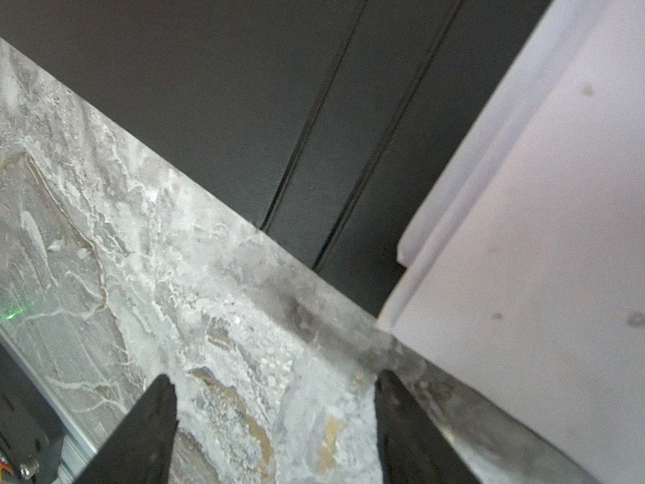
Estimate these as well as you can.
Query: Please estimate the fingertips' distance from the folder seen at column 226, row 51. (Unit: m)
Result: I estimate 0.092 metres.
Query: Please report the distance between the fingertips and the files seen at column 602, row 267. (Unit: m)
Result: I'd put it at 0.081 metres.
